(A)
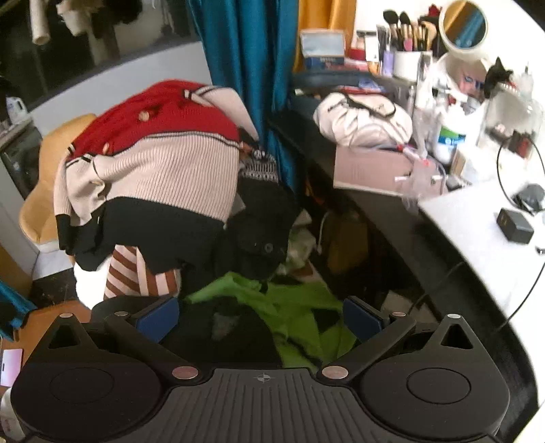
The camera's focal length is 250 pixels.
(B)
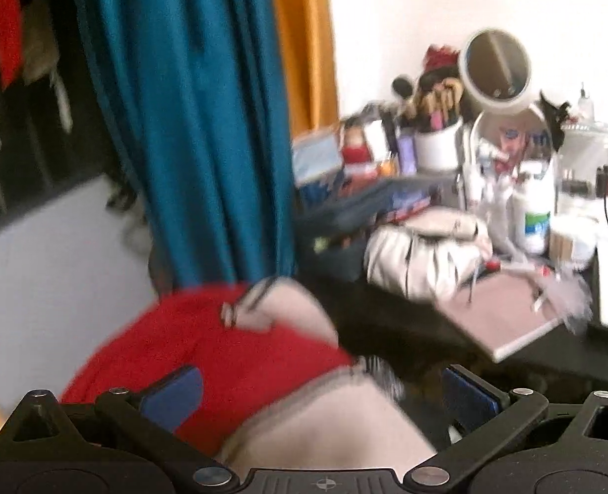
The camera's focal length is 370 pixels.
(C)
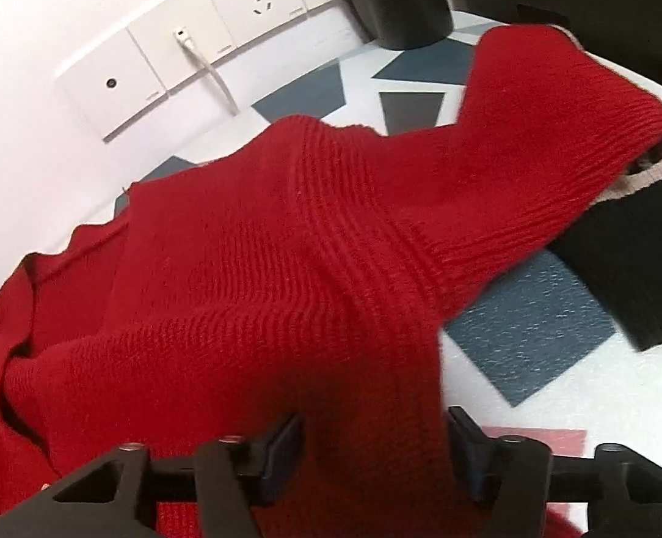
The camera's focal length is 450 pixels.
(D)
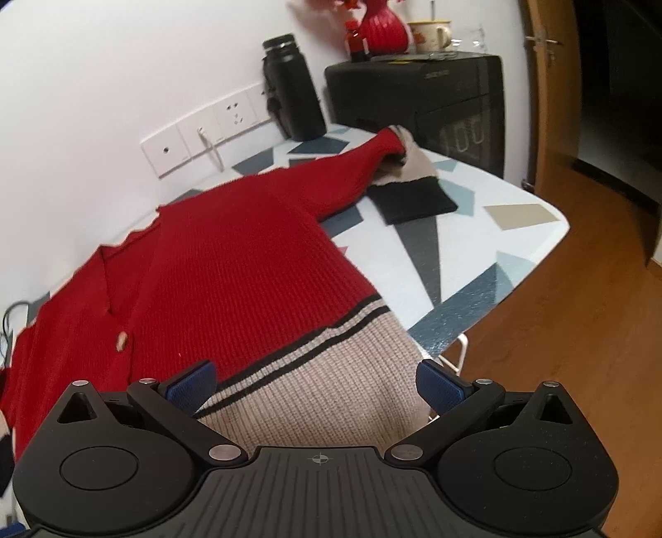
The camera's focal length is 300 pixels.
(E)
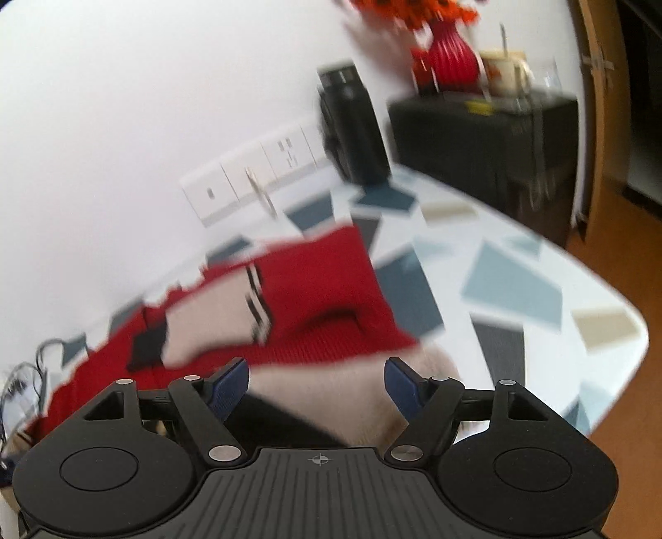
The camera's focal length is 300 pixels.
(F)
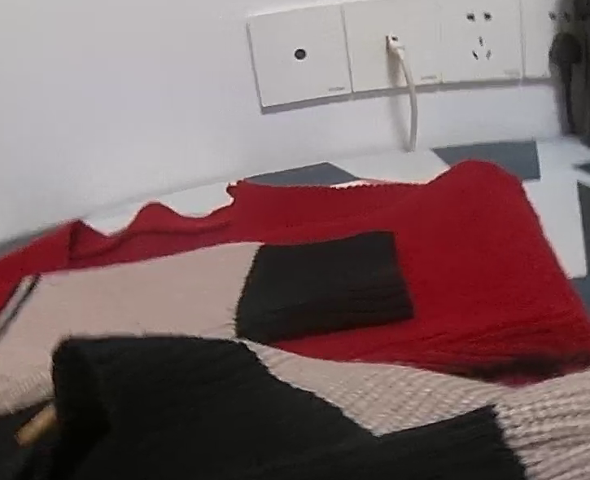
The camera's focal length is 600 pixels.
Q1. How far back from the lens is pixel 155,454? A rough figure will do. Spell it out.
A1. one hundred fifty-five millimetres

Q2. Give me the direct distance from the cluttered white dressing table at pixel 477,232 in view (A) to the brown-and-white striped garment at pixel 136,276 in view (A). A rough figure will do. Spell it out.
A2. five hundred eighty-three millimetres

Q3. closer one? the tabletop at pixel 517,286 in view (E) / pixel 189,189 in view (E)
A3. the tabletop at pixel 517,286 in view (E)

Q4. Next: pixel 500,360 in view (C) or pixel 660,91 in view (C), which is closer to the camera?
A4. pixel 500,360 in view (C)

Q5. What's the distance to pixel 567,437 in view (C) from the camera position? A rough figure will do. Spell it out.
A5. one hundred fifty-two millimetres

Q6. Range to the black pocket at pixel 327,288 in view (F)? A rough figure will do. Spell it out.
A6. two hundred eighty-nine millimetres

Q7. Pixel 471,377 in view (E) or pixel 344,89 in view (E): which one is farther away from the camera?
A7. pixel 344,89 in view (E)

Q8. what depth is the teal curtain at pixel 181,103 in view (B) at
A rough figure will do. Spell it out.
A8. five hundred sixty-four millimetres

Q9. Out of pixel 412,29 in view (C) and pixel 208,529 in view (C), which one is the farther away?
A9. pixel 412,29 in view (C)

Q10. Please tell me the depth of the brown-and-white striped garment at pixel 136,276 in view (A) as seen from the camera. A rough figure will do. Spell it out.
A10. four hundred twenty-four millimetres

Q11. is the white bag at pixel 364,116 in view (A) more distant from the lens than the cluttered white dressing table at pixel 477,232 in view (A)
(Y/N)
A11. Y

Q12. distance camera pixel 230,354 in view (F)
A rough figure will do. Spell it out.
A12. one hundred eighty-six millimetres

